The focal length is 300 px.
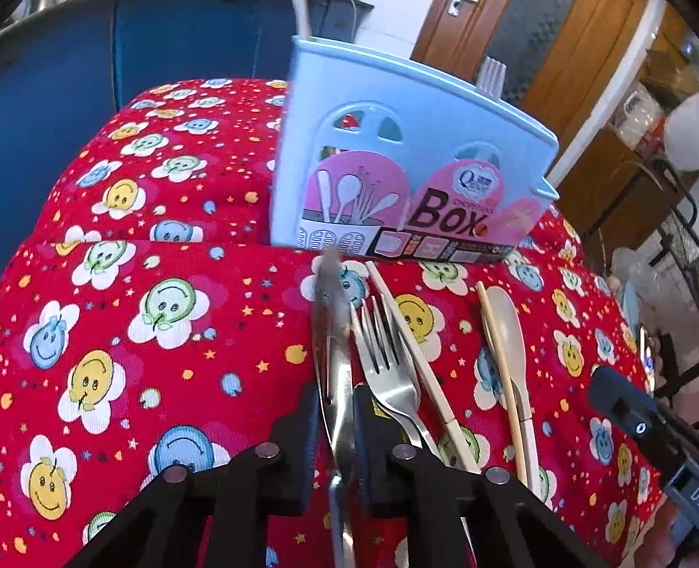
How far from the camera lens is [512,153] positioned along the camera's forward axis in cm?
13.4

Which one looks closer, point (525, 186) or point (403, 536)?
point (403, 536)

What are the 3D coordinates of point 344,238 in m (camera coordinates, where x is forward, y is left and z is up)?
(0.167, 0.003, 0.025)

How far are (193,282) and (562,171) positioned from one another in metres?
1.600

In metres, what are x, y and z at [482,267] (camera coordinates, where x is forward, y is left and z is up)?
(0.206, -0.097, 0.013)

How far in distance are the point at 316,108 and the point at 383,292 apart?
0.093m

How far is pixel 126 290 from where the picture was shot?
0.402 feet

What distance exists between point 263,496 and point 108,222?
188 mm

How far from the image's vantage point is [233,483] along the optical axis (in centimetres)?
5.8

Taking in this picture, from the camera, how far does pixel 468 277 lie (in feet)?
0.628

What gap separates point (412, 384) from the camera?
0.438ft

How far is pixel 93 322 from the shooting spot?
4.22 inches

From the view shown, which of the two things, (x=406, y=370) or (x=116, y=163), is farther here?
(x=116, y=163)

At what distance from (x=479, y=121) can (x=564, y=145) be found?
1.526 metres

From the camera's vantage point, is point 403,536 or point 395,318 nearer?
point 403,536

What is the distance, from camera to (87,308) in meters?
0.110

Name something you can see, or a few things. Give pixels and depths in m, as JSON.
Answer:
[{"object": "wooden chopstick", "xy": [498, 356], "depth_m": 0.145}, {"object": "metal knife", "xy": [334, 350], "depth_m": 0.123}, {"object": "metal fork", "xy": [385, 365], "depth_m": 0.135}, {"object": "cream chopstick", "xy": [414, 350], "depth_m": 0.135}]

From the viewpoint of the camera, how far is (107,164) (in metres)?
0.169
